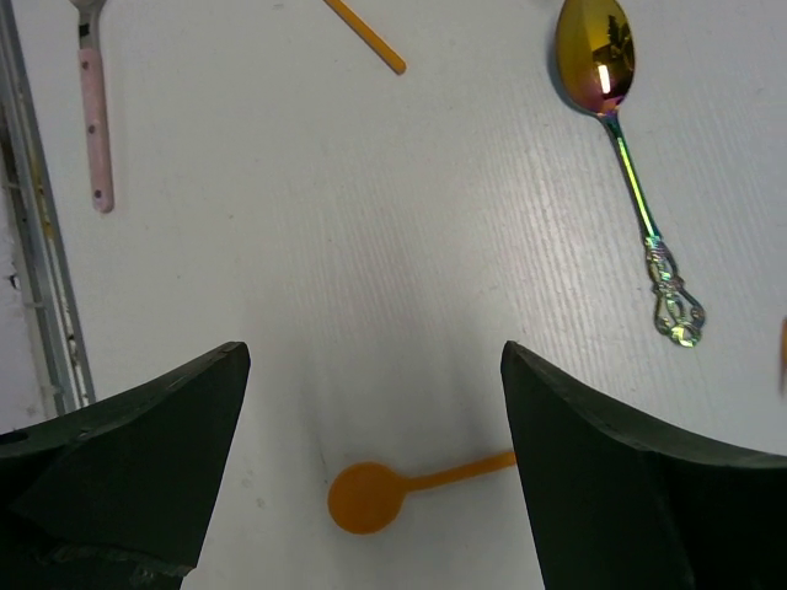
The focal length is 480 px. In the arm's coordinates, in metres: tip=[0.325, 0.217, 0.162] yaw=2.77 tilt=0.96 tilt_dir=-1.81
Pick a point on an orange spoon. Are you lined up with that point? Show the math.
Orange spoon: at (370, 495)
Spot straight below the gripper: (428, 344)
Offset right in the picture ~ -0.034 m
Offset up in the picture ~ -0.093 m
Picture right, in the arm's axes = (cos(yaw), sin(yaw)) = (cos(2.77), sin(2.77)) = (-0.932, 0.363)
Picture up, in the arm's axes = (-sin(yaw), cos(yaw)) = (-0.363, -0.932)
Move = offset right * picture right + offset up * picture up = -0.034 * (-0.932, 0.363) + (-0.093) * (-0.363, -0.932) = (0.065, 0.074) m
Target = tip + move = (0.325, 0.217) + (0.065, 0.074) = (0.390, 0.291) m
Distance to move = sqrt(0.065**2 + 0.074**2) = 0.098 m
Lined up (within 0.02 m)? 0.098 >= 0.02, so no
